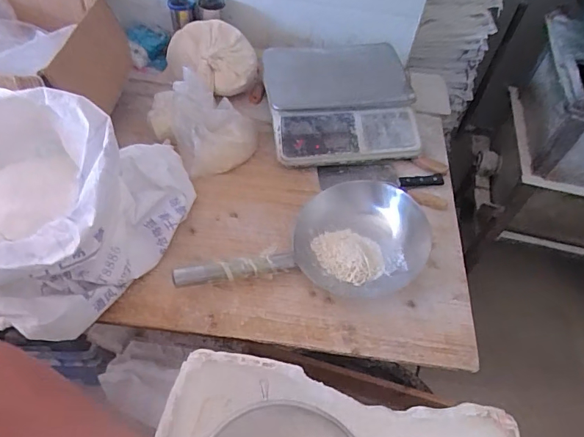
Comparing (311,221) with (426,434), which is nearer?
(426,434)

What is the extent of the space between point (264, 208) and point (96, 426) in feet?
1.78

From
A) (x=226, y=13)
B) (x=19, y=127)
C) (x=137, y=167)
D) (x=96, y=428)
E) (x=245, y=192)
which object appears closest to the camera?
(x=96, y=428)

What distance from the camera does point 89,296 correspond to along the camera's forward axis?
687mm

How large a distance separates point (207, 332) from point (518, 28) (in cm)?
143.7

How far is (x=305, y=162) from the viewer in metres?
0.96

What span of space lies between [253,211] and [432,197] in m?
0.38

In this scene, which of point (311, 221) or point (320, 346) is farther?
point (311, 221)

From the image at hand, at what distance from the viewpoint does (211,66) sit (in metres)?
1.04

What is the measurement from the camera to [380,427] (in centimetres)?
71.4

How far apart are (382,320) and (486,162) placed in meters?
0.96

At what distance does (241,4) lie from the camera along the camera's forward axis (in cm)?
113.7

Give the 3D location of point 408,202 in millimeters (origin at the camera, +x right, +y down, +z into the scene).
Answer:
(214, -30, 810)

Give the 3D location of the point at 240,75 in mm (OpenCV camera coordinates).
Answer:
(-125, -347, 1067)

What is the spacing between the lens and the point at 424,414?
0.69 metres

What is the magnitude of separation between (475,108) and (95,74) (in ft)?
4.43

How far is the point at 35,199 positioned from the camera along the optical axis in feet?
2.27

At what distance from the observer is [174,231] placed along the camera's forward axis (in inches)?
31.65

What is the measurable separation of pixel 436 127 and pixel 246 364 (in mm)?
783

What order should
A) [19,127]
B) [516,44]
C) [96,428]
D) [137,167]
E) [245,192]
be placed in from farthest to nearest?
1. [516,44]
2. [245,192]
3. [137,167]
4. [19,127]
5. [96,428]

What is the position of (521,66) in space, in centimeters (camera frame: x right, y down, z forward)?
(82.6, -54.7, 158.1)

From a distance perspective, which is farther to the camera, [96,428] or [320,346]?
[320,346]

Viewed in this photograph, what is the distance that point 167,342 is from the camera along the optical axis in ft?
3.08
